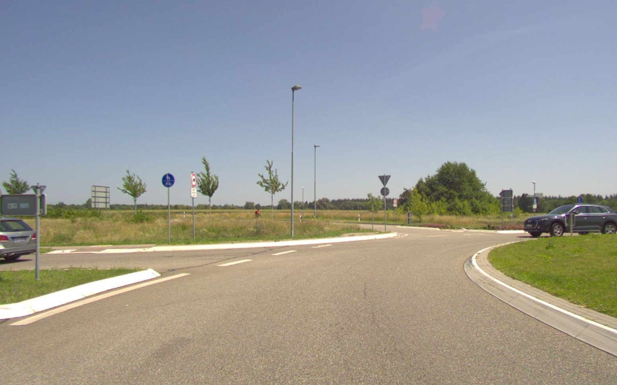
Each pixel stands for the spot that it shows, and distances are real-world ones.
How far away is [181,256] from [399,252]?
24.8 feet

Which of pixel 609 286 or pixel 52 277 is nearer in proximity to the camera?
pixel 609 286

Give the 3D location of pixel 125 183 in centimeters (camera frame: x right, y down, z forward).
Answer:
(-2275, -105, 5028)

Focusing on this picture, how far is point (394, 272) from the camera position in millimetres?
8894

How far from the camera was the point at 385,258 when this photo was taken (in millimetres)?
11969

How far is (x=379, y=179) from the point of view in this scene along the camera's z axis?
2643 centimetres

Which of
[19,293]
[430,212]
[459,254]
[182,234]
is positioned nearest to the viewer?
[19,293]

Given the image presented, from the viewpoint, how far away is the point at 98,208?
190ft

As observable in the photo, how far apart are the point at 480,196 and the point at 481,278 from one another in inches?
2747

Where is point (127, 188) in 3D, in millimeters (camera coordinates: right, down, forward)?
(-22555, -472, 50376)

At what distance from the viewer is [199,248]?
645 inches

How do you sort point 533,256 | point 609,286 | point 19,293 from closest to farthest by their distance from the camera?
1. point 609,286
2. point 19,293
3. point 533,256

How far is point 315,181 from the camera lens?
1606 inches

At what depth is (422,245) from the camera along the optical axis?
16.3 meters

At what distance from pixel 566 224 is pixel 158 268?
18680 millimetres

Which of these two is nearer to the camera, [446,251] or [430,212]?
[446,251]

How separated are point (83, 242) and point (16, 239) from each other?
31.3 feet

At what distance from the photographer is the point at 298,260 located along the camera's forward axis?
11785 mm

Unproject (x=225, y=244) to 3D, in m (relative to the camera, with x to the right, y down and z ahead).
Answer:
(-3.53, 2.16, 16.90)

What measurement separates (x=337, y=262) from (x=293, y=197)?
1148 centimetres

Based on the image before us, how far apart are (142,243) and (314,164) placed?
2292cm

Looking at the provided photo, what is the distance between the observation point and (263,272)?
948cm

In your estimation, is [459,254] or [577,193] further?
[577,193]
